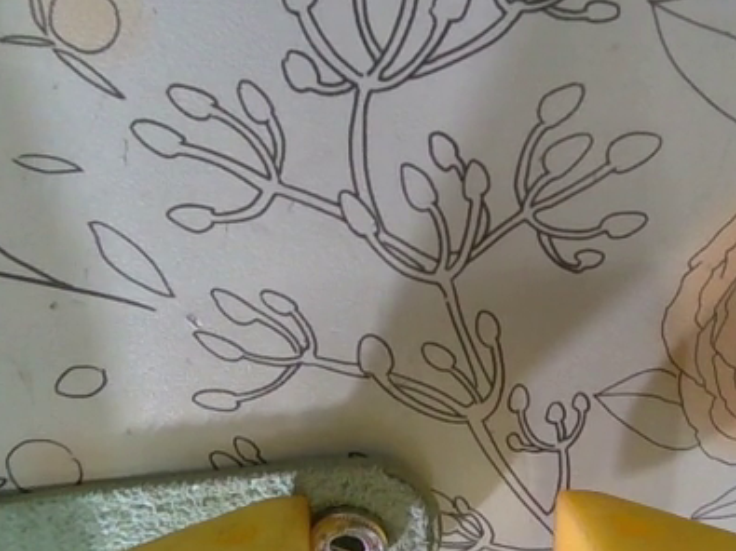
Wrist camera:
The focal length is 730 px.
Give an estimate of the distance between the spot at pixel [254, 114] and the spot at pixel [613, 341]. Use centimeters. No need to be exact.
5 centimeters
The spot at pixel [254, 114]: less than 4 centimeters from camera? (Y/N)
N
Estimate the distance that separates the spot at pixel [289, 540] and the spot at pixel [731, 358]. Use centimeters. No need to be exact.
6 centimeters
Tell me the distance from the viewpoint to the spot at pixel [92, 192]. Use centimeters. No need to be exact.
8 centimeters
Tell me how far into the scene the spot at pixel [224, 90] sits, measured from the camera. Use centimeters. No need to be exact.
8 centimeters
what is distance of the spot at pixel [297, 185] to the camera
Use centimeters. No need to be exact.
8 centimeters
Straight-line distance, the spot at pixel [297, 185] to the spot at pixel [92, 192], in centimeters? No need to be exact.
2 centimeters
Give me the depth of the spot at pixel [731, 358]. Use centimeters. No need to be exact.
9 centimeters
